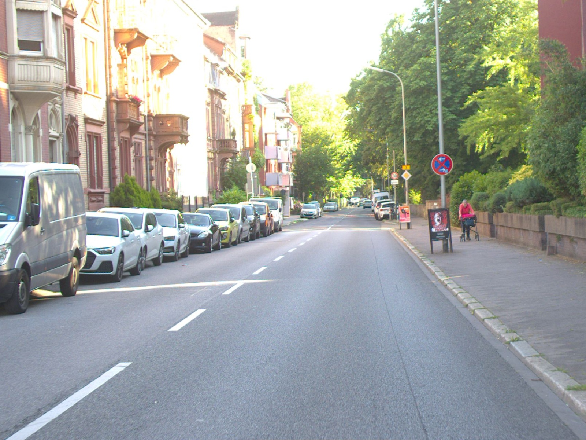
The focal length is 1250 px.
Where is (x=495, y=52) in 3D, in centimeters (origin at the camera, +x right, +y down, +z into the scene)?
(1249, -1028, 7735)

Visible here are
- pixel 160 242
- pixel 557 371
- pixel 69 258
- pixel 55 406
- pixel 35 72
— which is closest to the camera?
pixel 55 406

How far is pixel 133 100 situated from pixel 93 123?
575 centimetres

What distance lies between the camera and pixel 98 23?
160 feet

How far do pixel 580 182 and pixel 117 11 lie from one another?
96.2 ft

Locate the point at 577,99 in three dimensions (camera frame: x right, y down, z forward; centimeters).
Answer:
(629, -264, 2763)

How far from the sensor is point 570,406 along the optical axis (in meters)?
9.38

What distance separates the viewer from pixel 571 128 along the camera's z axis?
2662 centimetres

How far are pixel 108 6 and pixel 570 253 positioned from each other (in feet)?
91.3

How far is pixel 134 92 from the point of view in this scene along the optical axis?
55932mm

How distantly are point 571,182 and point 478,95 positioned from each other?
51332mm

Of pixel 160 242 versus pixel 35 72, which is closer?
pixel 160 242

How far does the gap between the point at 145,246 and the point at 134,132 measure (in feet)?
87.4

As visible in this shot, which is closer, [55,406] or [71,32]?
[55,406]

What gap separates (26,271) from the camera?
18.3 meters

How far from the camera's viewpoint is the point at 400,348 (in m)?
13.1

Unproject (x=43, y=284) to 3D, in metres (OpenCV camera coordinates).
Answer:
(-3.83, 0.99, 19.37)

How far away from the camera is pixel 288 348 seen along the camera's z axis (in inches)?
519

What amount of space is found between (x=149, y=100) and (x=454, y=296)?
3615cm

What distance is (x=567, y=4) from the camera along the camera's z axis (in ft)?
186

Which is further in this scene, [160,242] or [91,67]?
[91,67]

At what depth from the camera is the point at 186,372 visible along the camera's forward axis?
1136cm

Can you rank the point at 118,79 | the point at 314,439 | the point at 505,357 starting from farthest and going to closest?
the point at 118,79 → the point at 505,357 → the point at 314,439
